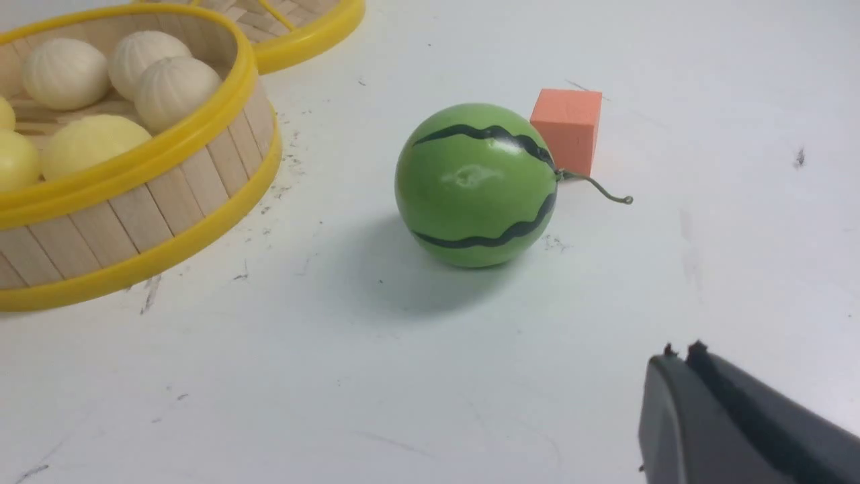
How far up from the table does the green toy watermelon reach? about 75 millimeters
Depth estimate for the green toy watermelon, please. about 247 millimeters
